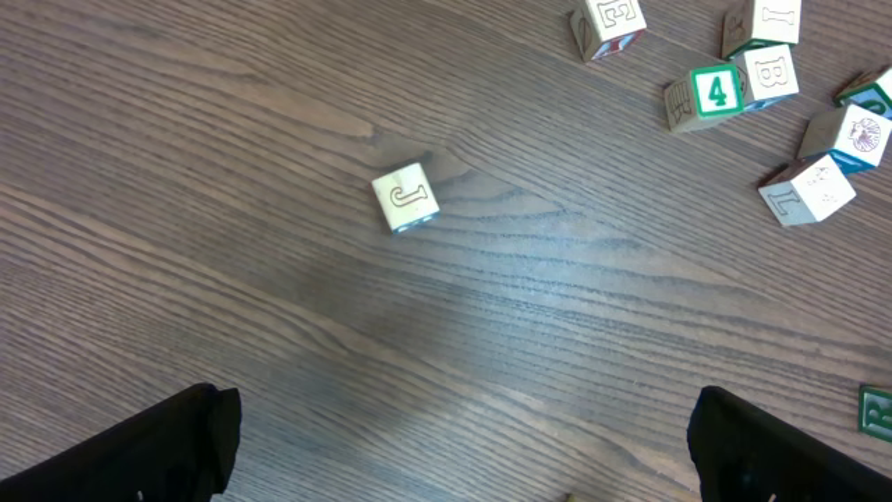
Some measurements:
**How far left or right of the fingertips is the pale wooden cube at (404, 193)?**
Left 24 millimeters.

**Say whether the whitish cube at (750, 32) is left of the gripper.**
Nope.

**From the tips of the fingers, how far forward along the approach axis is the pale wooden cube at (404, 193)?**
174 millimeters.

**Along the gripper's pointing direction, would the whitish cube at (750, 32) lie beyond a 600 millimeters advance?**
Nope.

